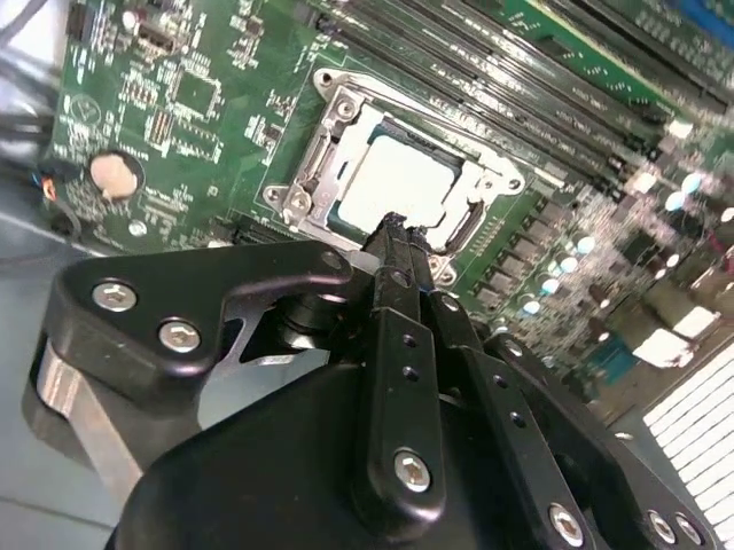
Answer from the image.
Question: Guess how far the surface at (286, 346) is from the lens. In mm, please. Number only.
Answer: 109

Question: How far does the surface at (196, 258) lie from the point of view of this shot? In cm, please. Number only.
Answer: 8.7

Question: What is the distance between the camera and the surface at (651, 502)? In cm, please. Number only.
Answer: 8.1

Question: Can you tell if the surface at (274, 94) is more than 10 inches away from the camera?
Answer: no

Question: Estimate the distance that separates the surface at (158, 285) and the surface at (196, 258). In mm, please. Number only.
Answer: 12

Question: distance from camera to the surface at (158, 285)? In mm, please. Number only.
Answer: 76

